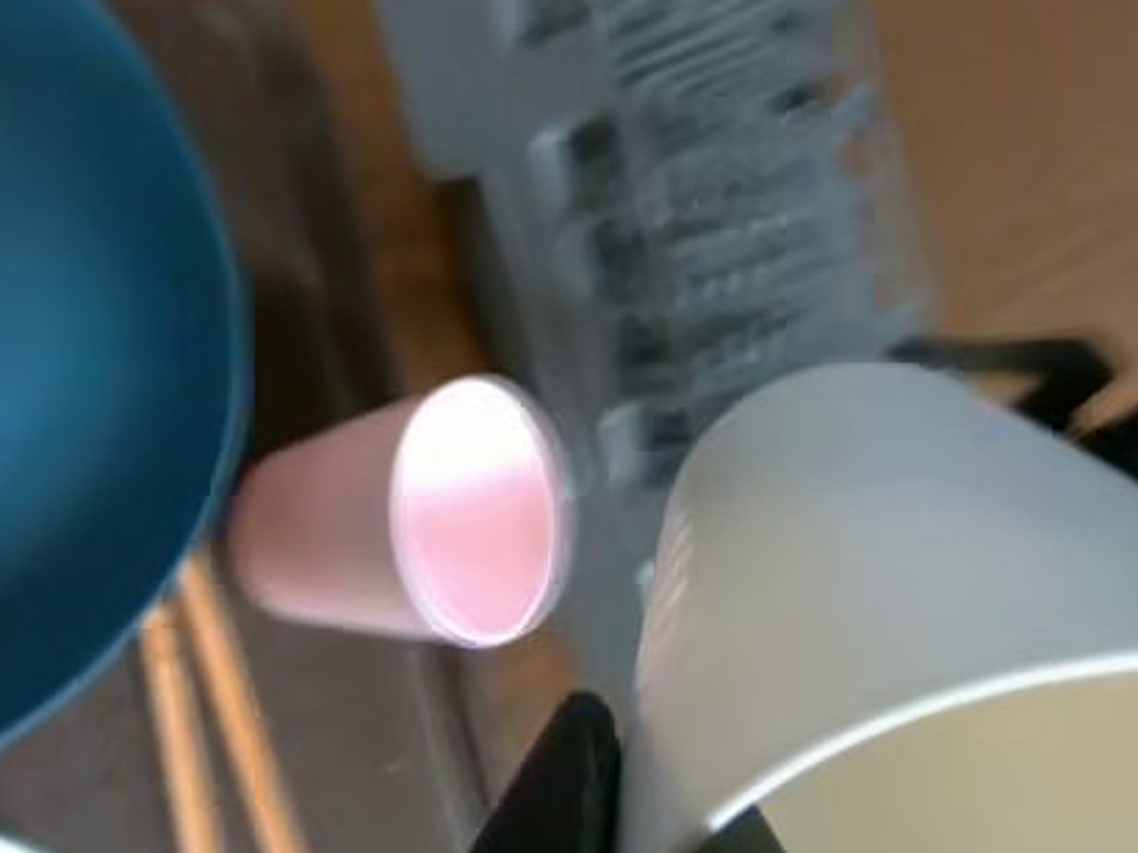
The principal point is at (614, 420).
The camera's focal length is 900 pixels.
camera frame is x right, y down, z forward. where is the cup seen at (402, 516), in inches? (-2.2, 1.0, 9.2)
